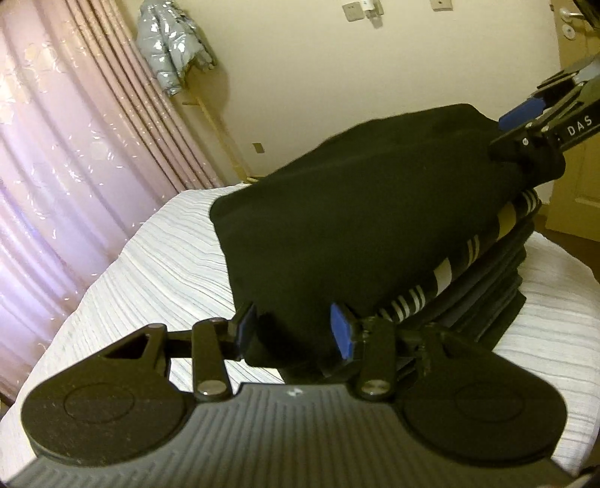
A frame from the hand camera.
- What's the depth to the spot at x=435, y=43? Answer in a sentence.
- It's 82.1 centimetres away.
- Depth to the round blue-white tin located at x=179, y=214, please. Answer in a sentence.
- No round blue-white tin in view, so I can't say.
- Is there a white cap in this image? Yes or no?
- No
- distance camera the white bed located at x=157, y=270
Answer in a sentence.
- The camera is 79.3 centimetres from the white bed located at x=157, y=270.
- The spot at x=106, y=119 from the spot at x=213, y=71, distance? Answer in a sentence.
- It's about 73.9 centimetres.
